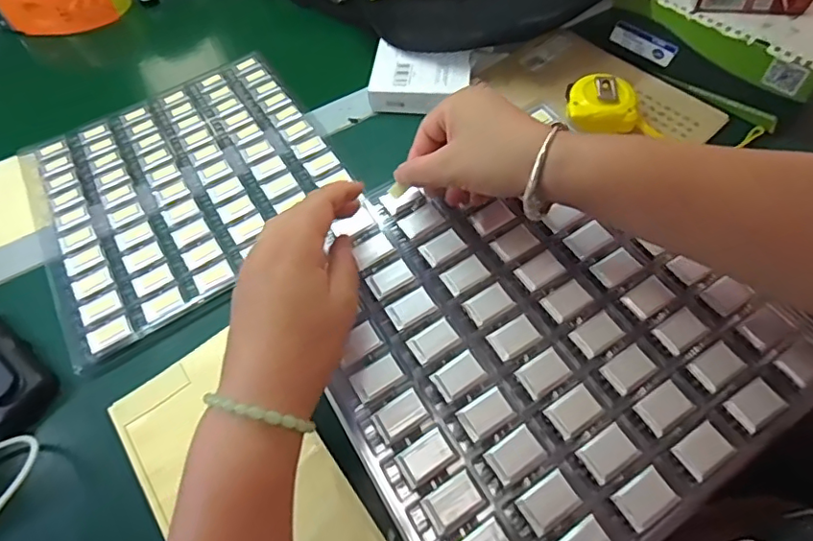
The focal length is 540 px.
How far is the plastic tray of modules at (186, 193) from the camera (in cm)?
51.3
